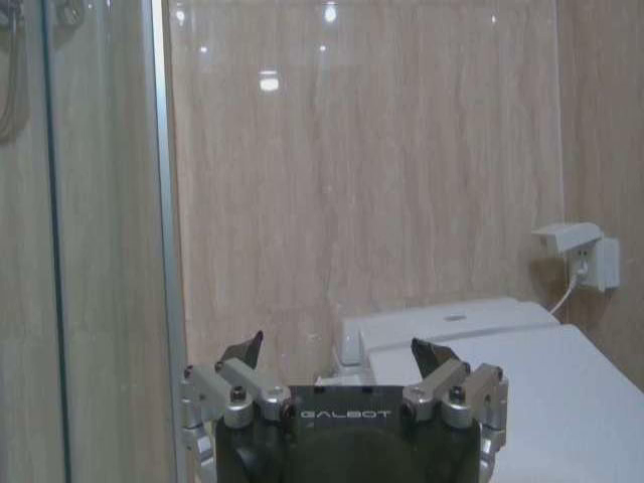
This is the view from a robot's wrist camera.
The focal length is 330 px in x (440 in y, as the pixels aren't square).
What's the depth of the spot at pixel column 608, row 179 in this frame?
813 millimetres
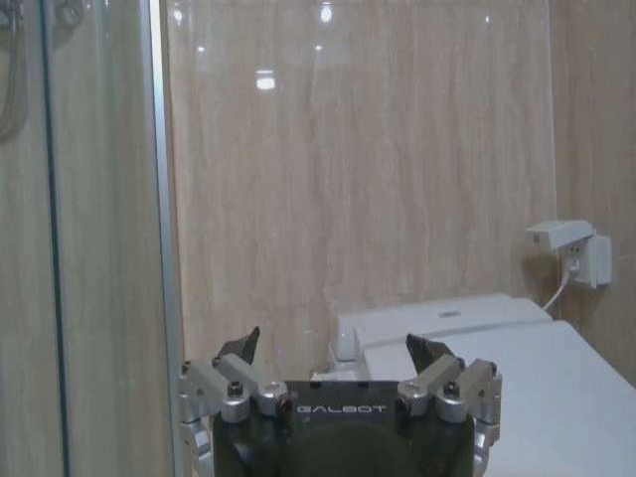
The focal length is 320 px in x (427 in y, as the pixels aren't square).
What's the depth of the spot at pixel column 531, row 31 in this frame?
928 millimetres
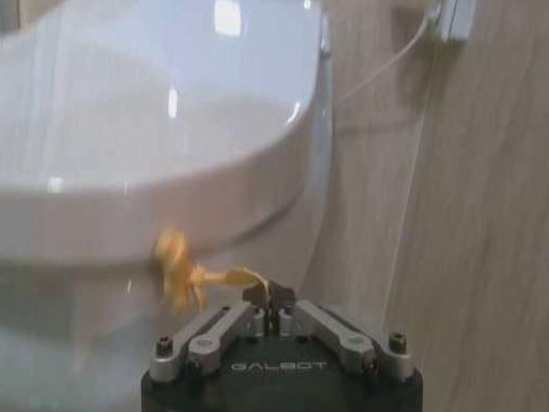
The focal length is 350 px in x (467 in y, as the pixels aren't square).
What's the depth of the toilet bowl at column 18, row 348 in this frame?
188 millimetres
